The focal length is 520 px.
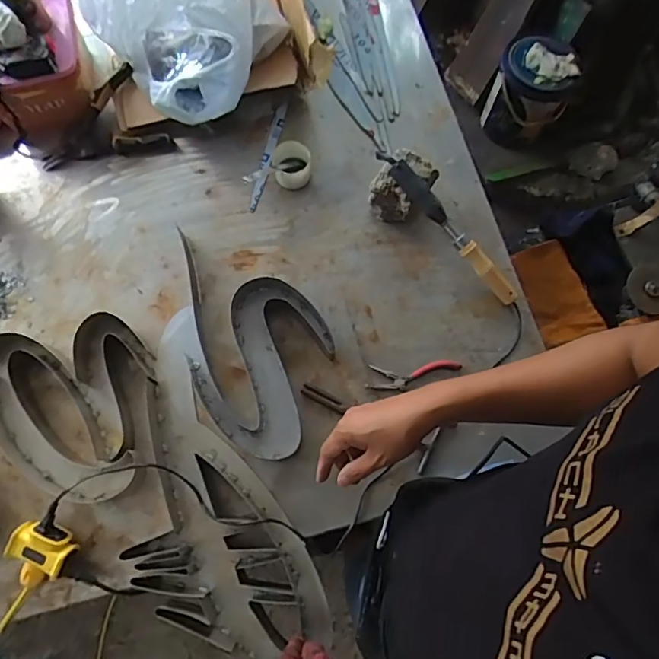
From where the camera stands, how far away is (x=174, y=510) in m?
0.772

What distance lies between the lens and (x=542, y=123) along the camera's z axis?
5.511 feet

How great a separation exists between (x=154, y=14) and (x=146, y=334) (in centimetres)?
50.6

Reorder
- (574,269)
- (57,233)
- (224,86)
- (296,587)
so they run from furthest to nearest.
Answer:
(574,269), (57,233), (224,86), (296,587)

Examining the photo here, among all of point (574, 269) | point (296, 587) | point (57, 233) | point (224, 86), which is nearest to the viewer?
point (296, 587)

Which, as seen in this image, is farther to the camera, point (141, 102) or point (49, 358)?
point (141, 102)

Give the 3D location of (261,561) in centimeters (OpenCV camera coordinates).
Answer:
(-9.8, 33.5, 75.1)

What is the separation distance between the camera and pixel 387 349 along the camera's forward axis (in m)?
0.862

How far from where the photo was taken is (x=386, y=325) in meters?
0.874

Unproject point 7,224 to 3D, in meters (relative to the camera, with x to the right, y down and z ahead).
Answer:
(-0.580, -0.188, 0.938)

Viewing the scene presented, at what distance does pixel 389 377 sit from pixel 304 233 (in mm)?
295

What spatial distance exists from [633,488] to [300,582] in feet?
1.921

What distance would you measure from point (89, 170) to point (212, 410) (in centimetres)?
51.4

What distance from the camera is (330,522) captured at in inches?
30.89

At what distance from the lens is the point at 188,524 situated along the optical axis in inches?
30.89

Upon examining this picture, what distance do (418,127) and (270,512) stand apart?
75.4 cm

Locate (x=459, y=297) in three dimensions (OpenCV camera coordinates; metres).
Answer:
(0.222, -0.054, 0.891)

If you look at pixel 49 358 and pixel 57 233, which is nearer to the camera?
pixel 49 358

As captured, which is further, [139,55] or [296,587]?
[139,55]

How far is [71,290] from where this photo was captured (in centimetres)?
89.6

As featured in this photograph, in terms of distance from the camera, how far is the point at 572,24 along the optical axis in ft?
5.434

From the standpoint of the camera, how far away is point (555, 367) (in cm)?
53.2

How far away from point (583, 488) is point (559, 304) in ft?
2.679
